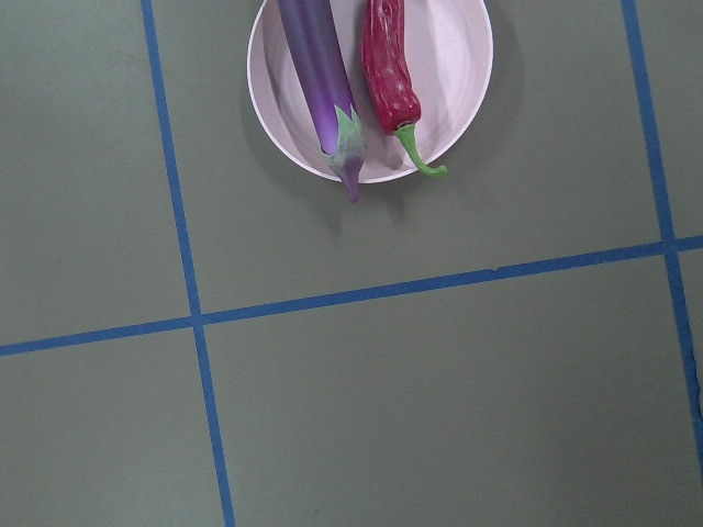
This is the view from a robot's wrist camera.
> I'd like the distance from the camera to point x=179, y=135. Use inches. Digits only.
18.5
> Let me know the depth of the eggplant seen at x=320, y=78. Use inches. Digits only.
15.4
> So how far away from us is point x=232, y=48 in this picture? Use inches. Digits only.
18.0
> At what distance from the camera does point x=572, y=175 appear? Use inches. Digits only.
16.1
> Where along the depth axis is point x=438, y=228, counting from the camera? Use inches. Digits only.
16.9
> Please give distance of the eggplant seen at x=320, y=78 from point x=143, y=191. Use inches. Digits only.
8.1
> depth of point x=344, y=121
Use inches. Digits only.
15.2
